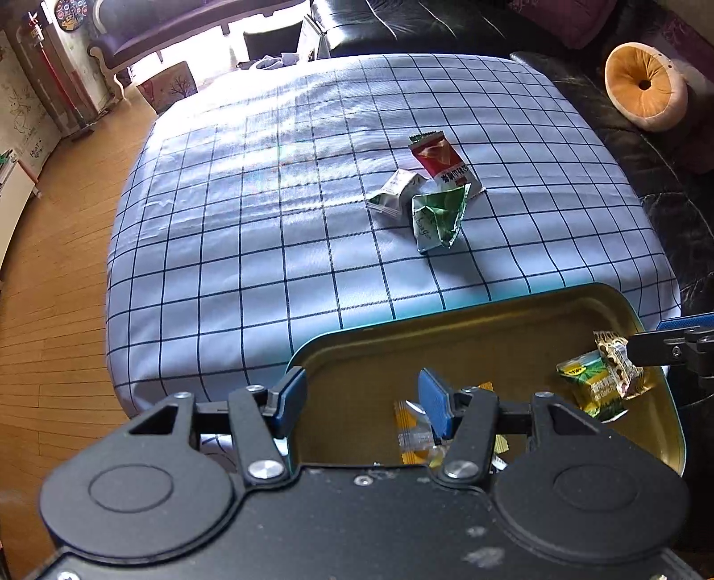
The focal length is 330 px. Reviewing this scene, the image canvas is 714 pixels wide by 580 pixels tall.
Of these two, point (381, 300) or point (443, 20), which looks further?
point (443, 20)

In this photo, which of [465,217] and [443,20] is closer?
[465,217]

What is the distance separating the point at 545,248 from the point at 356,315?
193mm

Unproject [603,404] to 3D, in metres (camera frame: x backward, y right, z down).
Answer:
(-0.196, 0.180, 0.085)

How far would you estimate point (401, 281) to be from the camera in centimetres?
27.1

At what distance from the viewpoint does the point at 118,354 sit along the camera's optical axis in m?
0.249

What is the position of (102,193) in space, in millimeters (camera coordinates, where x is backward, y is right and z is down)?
(-1206, -1298, -487)

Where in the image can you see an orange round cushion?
(643,85)

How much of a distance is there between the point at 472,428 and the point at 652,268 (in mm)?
376

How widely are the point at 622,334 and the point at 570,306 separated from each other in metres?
0.067

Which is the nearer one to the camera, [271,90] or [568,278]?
[568,278]

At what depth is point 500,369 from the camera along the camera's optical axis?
0.240 m

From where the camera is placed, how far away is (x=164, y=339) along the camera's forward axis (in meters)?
0.252

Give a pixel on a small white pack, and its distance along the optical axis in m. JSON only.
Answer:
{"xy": [393, 192], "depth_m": 0.289}

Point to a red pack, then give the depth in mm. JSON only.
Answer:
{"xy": [440, 161], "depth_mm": 304}

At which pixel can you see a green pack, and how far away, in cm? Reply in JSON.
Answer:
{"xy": [437, 219], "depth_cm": 26.3}

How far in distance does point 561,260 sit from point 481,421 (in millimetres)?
268

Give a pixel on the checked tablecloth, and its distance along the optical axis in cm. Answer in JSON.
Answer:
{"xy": [268, 201], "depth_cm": 30.9}

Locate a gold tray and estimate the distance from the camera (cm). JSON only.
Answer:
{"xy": [513, 321], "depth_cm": 25.4}

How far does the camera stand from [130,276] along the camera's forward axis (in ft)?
0.904

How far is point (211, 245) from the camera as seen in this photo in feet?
0.951

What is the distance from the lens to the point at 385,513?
0.161 ft

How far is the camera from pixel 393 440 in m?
0.218
